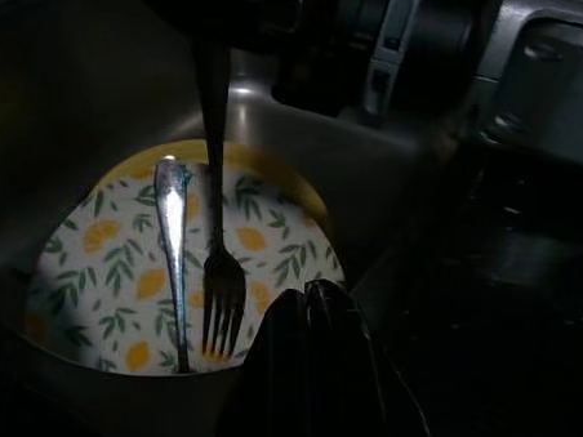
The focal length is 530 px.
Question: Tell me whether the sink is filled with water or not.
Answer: The sink doesn't appear to be filled with water.

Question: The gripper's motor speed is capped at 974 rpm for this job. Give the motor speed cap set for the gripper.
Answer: The gripper's motor speed is capped at 974 rpm.

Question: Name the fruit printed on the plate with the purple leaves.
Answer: The leaves on the plate are green, not purple, and the printed fruits look like lemons or oranges.

Question: For the patterned plate at <111, 273> and the spot at <495, 22>, how much farther from the camera is the first? Round it. Reply in plain English.
Answer: Just about 5 inches.

Question: Tell me the distance between the camera and the spot at <223, 288>. Round it. Reply in plain English.
Answer: I'd say 12 inches.

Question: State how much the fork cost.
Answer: I can't tell the fork's price from a photo.

